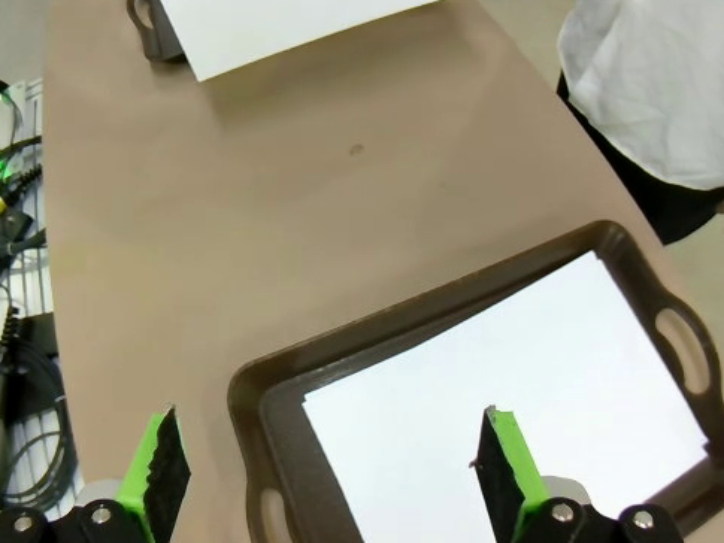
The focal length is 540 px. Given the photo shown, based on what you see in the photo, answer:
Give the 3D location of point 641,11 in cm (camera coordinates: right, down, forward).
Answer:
(32.1, -29.0, 50.4)

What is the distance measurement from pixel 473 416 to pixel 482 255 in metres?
0.150

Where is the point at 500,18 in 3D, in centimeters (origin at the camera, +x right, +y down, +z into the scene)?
(53.1, -93.9, 182.1)

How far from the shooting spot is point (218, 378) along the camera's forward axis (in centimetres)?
46.1

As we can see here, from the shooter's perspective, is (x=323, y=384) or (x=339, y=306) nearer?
(x=323, y=384)

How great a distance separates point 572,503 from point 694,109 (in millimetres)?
593

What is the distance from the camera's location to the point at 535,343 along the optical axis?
1.468 feet

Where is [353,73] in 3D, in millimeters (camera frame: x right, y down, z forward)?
(-9, -229, 597)

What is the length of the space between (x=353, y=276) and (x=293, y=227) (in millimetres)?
79

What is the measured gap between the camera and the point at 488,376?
44.0 cm

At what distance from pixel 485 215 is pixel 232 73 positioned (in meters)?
0.350

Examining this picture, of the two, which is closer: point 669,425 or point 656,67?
point 669,425

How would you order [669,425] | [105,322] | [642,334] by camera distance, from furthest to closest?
[105,322] → [642,334] → [669,425]

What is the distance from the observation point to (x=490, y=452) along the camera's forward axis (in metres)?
0.128

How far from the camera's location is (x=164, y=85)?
0.614 meters

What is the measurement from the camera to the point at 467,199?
0.517m

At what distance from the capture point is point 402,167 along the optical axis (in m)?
0.537

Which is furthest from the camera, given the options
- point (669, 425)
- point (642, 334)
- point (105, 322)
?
point (105, 322)

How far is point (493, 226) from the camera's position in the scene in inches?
19.84

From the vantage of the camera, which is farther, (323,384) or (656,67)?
(656,67)

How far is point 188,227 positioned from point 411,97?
0.279m

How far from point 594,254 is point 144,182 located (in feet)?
1.550

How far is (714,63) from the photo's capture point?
0.463 metres
